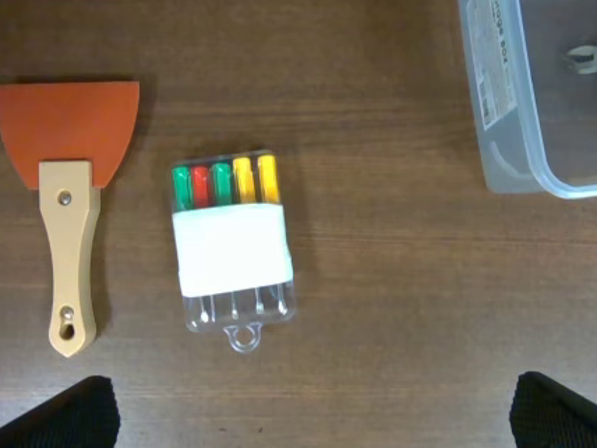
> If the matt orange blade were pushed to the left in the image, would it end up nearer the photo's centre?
no
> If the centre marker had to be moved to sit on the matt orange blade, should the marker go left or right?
left
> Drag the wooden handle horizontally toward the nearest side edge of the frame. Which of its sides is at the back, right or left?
right
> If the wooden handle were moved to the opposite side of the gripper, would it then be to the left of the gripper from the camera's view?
no
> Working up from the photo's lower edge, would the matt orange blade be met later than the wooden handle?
yes
